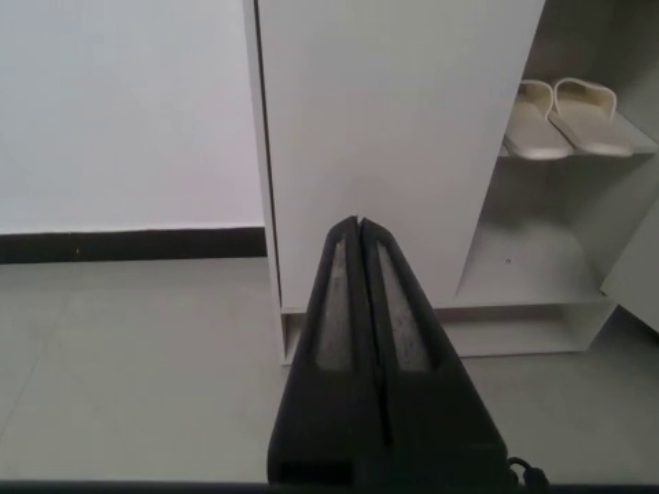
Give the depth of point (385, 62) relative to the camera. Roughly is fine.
Maybe 40 centimeters.
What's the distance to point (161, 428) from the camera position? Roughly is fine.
It's roughly 64 centimeters from the lens.
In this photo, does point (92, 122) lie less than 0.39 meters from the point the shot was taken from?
No
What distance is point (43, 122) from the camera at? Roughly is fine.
Somewhere near 69 centimeters.
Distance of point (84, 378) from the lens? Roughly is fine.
70 centimeters, roughly.
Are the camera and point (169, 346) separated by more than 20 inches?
Yes
